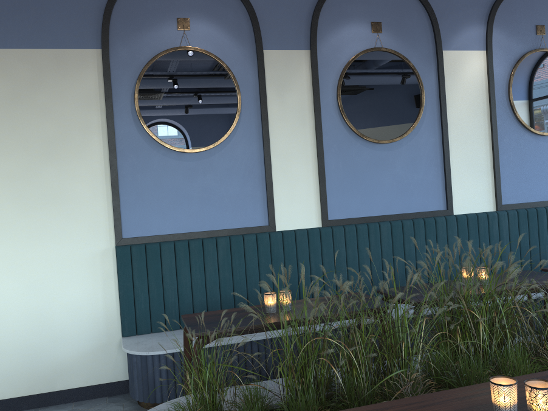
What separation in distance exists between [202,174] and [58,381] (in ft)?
6.29

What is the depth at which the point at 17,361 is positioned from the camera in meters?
4.01

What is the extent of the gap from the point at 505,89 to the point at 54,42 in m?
4.04

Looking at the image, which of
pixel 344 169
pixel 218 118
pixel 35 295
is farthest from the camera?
pixel 344 169

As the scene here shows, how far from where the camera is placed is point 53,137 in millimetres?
4062

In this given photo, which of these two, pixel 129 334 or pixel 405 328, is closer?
pixel 405 328

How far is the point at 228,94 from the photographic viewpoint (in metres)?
4.41

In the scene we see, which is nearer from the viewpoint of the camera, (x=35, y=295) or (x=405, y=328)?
(x=405, y=328)

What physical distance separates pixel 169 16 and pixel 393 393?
10.9 ft

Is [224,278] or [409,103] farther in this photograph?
[409,103]

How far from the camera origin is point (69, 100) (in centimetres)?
409

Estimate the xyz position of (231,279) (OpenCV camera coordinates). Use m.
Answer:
(-0.35, 0.60, 4.37)

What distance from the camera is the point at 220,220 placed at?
14.5 ft

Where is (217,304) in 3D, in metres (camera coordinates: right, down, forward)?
(-0.45, 0.79, 4.34)

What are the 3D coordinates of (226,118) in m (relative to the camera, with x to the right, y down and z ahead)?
(-0.39, -0.71, 4.41)

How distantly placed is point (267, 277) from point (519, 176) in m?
2.70

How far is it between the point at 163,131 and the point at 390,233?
7.00ft

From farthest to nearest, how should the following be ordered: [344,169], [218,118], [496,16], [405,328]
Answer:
[496,16]
[344,169]
[218,118]
[405,328]

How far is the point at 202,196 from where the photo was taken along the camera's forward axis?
4378 mm

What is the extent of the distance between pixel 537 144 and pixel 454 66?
1176mm

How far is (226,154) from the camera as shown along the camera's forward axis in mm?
4428

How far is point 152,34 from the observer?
4253 millimetres

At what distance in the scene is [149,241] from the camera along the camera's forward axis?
4.24 meters
